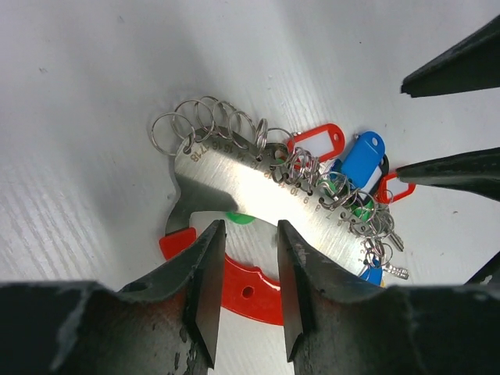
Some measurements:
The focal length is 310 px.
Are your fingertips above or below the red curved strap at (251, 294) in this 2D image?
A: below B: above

B

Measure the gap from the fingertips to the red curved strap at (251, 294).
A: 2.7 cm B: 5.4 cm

B

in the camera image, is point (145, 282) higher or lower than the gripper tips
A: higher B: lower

B

